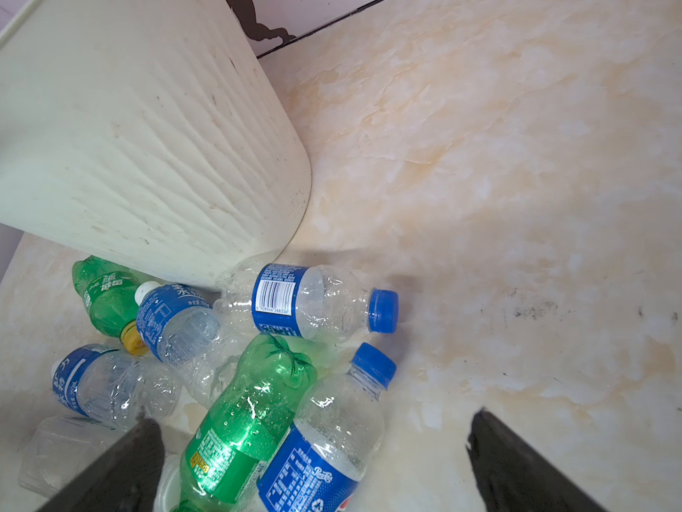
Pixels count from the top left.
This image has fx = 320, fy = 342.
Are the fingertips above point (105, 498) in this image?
Yes.
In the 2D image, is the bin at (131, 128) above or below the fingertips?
The bin at (131, 128) appears above the fingertips in the 2D image.
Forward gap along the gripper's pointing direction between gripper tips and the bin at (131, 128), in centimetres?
Still 13.1cm.
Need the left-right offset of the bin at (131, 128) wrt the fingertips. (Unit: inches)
4.0in left or so.
